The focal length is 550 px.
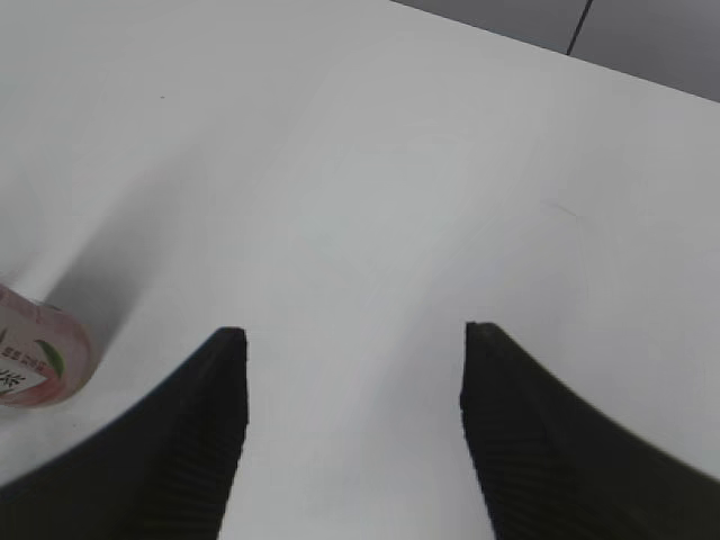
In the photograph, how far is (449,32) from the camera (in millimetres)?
481

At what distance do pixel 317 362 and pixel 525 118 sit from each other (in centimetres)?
24.7

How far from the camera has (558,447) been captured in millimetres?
74

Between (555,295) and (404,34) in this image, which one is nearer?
(555,295)

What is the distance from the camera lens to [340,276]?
38.2 centimetres

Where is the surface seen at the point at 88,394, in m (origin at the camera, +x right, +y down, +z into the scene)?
(-0.175, 0.092, 0.356)

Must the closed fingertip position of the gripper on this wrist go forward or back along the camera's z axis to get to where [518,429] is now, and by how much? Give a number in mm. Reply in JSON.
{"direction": "back", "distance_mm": 34}

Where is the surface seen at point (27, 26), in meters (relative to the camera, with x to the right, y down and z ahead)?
(-0.309, -0.206, 0.512)

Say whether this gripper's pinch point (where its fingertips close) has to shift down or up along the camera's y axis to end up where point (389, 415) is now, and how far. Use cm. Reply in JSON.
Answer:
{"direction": "down", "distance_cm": 7.6}

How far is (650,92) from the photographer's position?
43.8cm

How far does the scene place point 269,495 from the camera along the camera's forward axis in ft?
1.057

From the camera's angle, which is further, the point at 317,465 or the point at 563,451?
the point at 317,465

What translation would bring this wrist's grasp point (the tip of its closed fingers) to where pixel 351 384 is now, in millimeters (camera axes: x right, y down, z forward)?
(-6, 59, 227)

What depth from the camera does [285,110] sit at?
0.451 meters

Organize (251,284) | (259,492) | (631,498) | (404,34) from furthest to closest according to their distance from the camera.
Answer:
(404,34) → (251,284) → (259,492) → (631,498)

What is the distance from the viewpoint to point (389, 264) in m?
0.383

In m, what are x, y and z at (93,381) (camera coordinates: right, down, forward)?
(-0.173, 0.085, 0.359)

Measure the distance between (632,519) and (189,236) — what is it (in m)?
0.380

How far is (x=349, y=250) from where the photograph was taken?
0.390m

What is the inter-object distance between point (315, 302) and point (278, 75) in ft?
0.687

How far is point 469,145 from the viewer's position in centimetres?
42.5

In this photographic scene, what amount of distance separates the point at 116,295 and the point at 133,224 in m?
0.056

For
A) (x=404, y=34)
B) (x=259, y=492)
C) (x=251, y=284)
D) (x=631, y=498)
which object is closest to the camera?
(x=631, y=498)

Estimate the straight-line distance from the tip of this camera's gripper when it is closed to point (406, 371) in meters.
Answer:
0.236

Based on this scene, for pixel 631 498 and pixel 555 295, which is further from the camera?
pixel 555 295

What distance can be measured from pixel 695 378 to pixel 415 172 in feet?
0.740

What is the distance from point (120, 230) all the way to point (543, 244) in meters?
0.304
